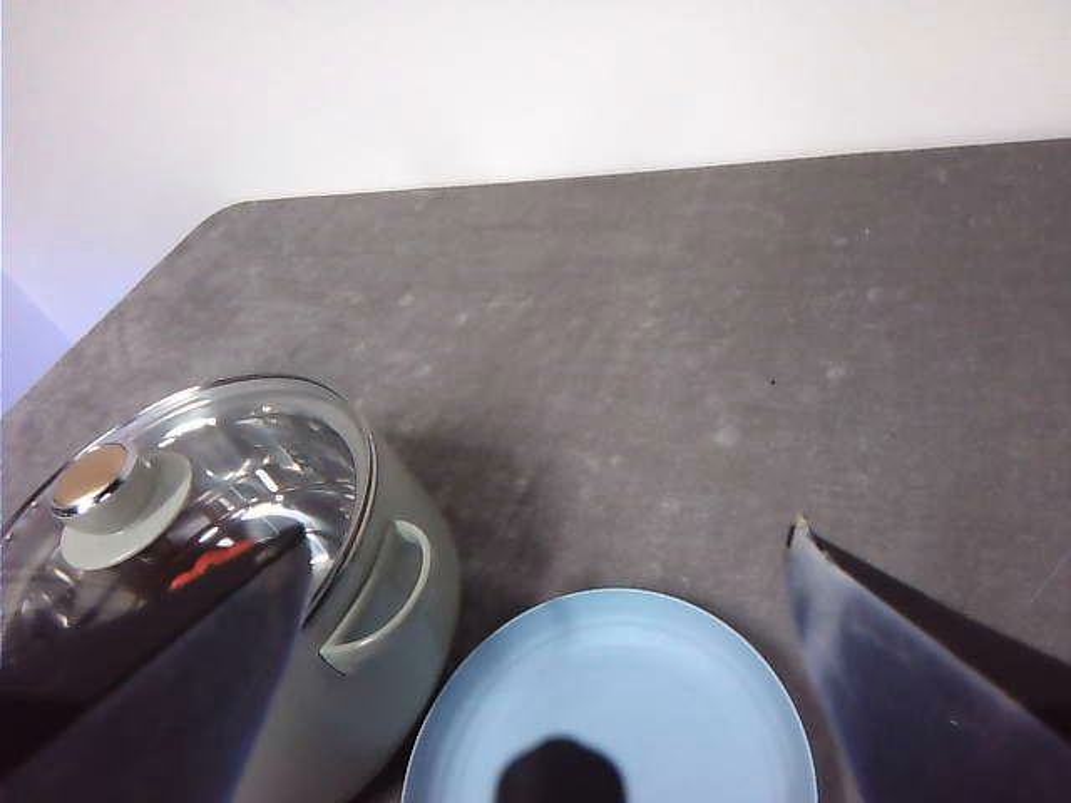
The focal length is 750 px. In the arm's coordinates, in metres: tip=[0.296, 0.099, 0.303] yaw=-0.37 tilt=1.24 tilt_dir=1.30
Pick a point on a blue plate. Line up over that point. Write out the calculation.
Blue plate: pixel (626, 673)
Where the gripper would land: below the image
Error right in the image ≈ -0.025 m
Error up in the image ≈ 0.129 m
Image right, in the arm's axes = (cos(yaw), sin(yaw)) = (cos(-0.37), sin(-0.37)) = (0.932, -0.362)
Image up, in the arm's axes = (-sin(yaw), cos(yaw)) = (0.362, 0.932)
Move = error right × image right + error up × image up = -0.025 × (0.932, -0.362) + 0.129 × (0.362, 0.932) = (0.023, 0.129) m
Target = tip + move = (0.296, 0.099) + (0.023, 0.129) = (0.319, 0.228) m
Length of the move = √(0.023² + 0.129²) = 0.131 m
Already lined up (within 0.02 m)? 0.131 ≥ 0.02, so no
